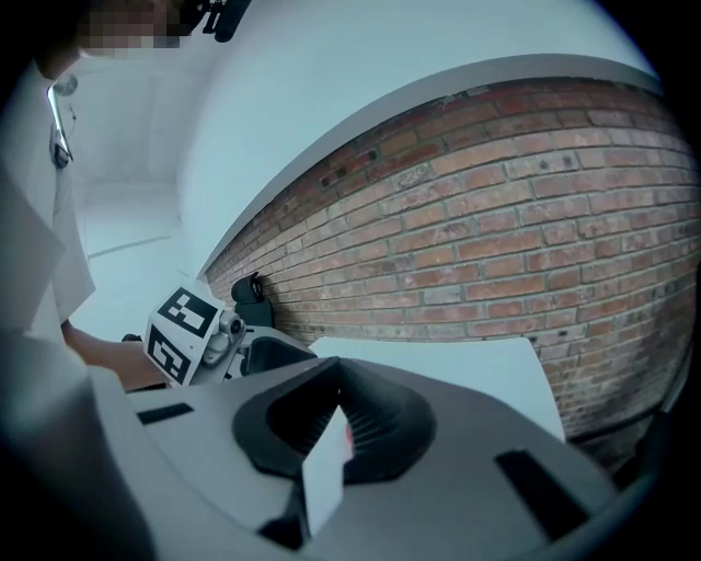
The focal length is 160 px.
Question: How much further from the camera does pixel <296, 168> appear to be than pixel <374, 140>?
A) 2.6 inches B) 4.9 inches
Answer: A

Question: Range to pixel <444, 316>?
A) 17.8 inches B) 33.5 inches C) 9.4 inches
Answer: A

Question: What is the distance between the camera and pixel <251, 333>?
A) 12.0 inches B) 8.1 inches C) 17.7 inches
Answer: B

